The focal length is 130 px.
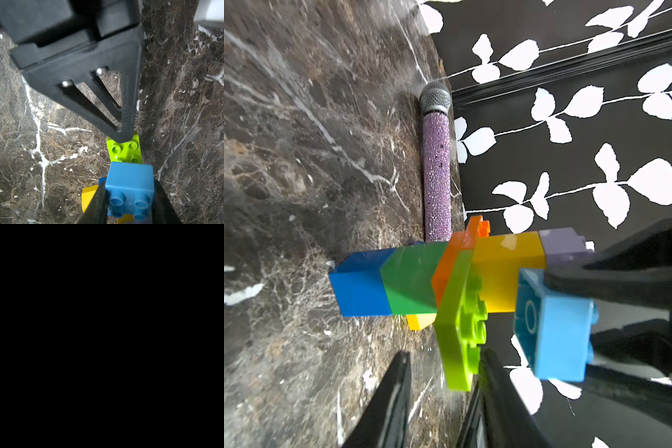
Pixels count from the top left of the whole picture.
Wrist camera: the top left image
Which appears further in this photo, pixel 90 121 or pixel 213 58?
pixel 213 58

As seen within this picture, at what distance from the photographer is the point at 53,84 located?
0.07 m

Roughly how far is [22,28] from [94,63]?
0.093 feet

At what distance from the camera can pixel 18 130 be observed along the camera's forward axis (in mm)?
223

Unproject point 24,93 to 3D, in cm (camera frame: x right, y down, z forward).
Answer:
(-13.0, -2.6, 20.8)

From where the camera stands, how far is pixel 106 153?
23.4 centimetres

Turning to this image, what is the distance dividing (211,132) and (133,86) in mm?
241

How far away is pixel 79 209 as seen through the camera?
270 millimetres

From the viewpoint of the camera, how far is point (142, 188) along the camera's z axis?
7.6cm

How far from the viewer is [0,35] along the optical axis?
0.19 m

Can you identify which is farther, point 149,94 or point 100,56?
point 149,94

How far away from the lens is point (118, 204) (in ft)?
0.26

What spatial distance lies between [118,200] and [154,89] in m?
0.16

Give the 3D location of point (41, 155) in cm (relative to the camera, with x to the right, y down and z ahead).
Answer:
(-12.1, 7.2, 23.6)

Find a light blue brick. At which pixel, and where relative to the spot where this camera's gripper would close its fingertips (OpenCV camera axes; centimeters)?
(130, 180), offset (0.0, -1.1, -1.2)

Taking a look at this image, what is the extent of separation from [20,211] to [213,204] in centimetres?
42.6

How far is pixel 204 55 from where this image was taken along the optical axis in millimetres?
187

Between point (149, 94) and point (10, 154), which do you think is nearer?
point (149, 94)
